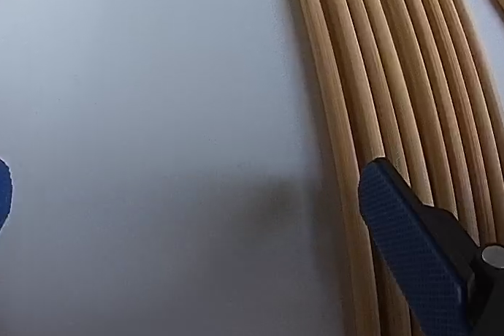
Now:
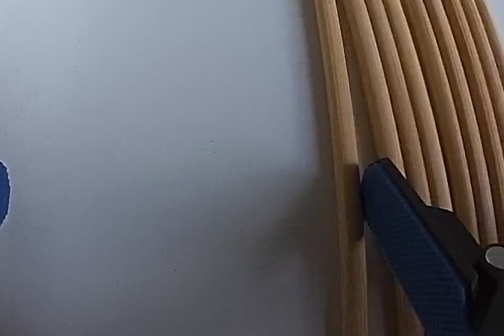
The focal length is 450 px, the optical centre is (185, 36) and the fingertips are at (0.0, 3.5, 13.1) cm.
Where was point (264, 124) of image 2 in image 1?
[260, 124]
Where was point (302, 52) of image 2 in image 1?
[295, 56]
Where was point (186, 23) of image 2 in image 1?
[183, 27]
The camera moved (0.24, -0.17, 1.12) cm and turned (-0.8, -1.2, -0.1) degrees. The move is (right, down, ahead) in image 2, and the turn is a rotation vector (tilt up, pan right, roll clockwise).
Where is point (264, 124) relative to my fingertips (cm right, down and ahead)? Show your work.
Match in image 1: (260, 124)
Lens distortion: small
Without the rotation = (260, 124) rotated by (0.8, 1.2, 0.1) degrees = (269, 118)
Shift in y = 118 − 124 = -6 px, too small to triangulate
Depth ≈ 12.6 cm
Right of the camera = (x − centre x) × depth ÷ focal length = (264 − 185) × 12.6 ÷ 450 = 2.2 cm
Down from the camera = (y − centre y) × depth ÷ focal length = (124 − 36) × 12.6 ÷ 450 = 2.5 cm
From the fingertips = (right, down, depth) − fingertips = (2.2, 2.5, 12.6) − (0.0, 3.5, 13.1) = (2.2, -1.0, -0.5) cm
Between the fingers? maybe
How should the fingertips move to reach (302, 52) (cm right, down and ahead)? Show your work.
Match in image 1: (295, 56)
Lens distortion: small
Without the rotation = (295, 56) rotated by (0.8, 1.2, 0.1) degrees = (305, 50)
Shift in x = 305 − 302 = 3 px, too small to triangulate
Depth ≈ 13.7 cm
Right of the camera = (x − centre x) × depth ÷ focal length = (302 − 185) × 13.7 ÷ 450 = 3.6 cm
Down from the camera = (y − centre y) × depth ÷ focal length = (52 − 36) × 13.7 ÷ 450 = 0.5 cm
From the fingertips = (right, down, depth) − fingertips = (3.6, 0.5, 13.7) − (0.0, 3.5, 13.1) = (3.6, -3.0, 0.6) cm
Between the fingers? no
